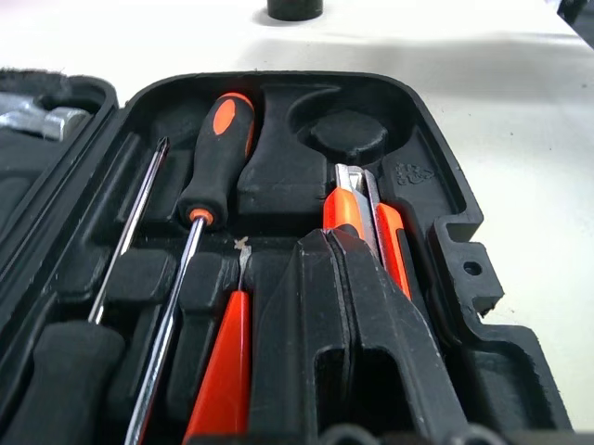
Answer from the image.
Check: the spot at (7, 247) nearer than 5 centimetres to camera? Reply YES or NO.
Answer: NO.
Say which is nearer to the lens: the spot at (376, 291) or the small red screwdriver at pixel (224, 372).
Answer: The spot at (376, 291) is nearer the lens.
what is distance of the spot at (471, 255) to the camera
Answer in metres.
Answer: It's roughly 0.108 metres from the lens.
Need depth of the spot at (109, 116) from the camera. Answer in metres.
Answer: Its depth is about 0.171 metres.
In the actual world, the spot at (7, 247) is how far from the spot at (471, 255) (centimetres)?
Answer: Around 14.4 centimetres.
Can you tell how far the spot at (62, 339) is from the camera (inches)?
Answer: Close to 3.7 inches.
